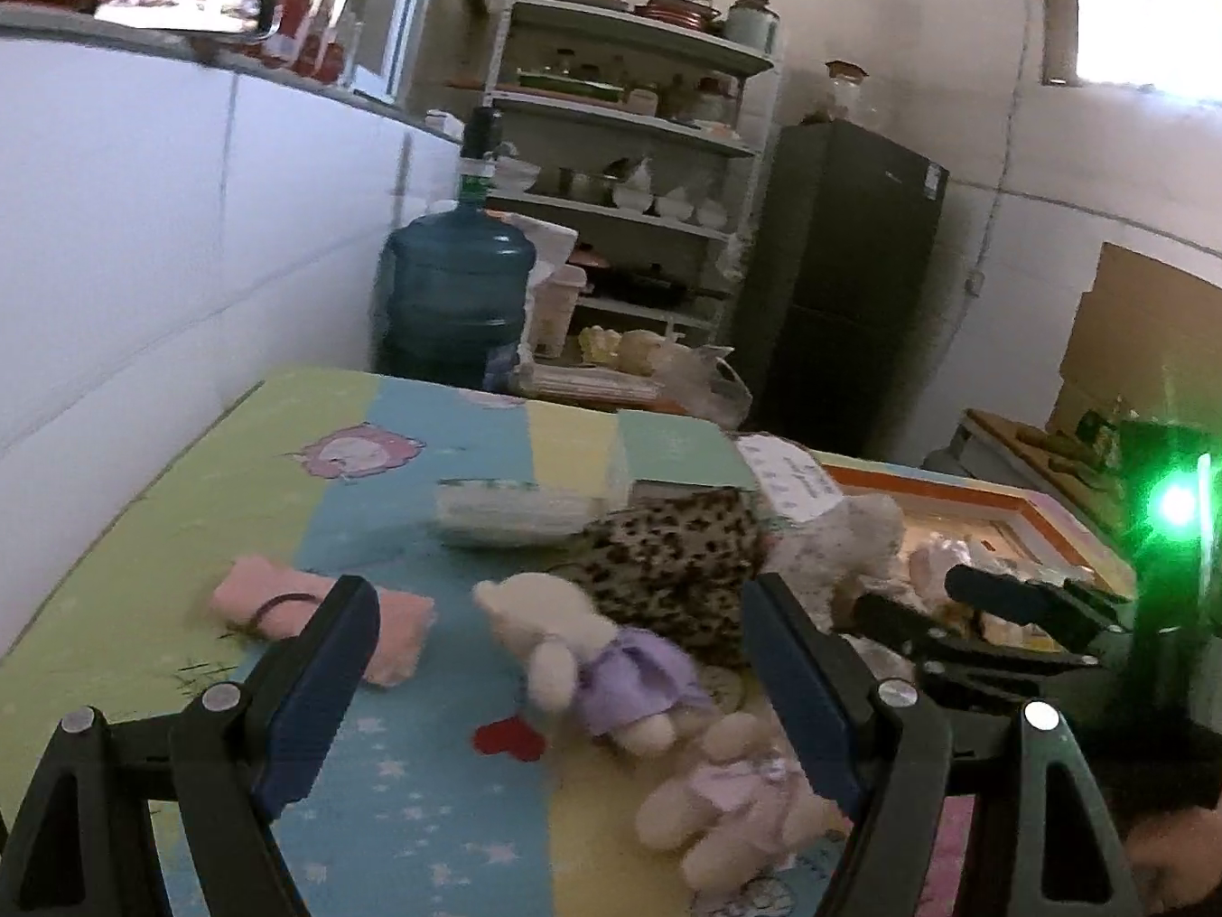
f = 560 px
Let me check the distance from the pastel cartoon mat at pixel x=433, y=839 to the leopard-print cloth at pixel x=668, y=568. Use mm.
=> 150 millimetres
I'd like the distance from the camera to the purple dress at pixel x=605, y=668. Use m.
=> 0.188 metres
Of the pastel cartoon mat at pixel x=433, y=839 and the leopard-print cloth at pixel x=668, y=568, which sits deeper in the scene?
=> The leopard-print cloth
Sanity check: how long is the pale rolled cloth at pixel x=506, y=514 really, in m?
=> 0.082 metres
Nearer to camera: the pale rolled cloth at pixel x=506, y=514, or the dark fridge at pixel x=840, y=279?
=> The pale rolled cloth
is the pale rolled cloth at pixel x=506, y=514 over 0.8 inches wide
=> Yes
